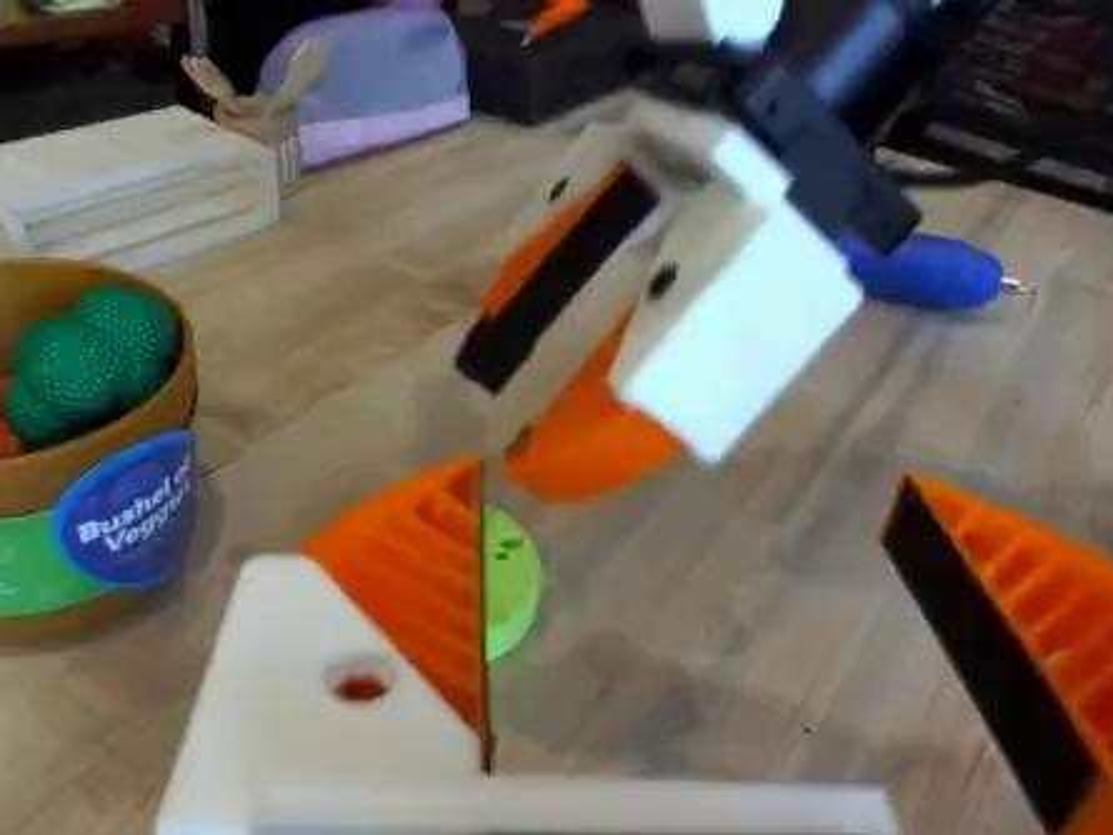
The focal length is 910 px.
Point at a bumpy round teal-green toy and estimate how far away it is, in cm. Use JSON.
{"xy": [93, 353], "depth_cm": 33.1}
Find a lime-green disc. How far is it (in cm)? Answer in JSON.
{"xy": [511, 548], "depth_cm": 39.4}
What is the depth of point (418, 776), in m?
0.095
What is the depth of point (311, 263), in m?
0.616
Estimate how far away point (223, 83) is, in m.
0.645
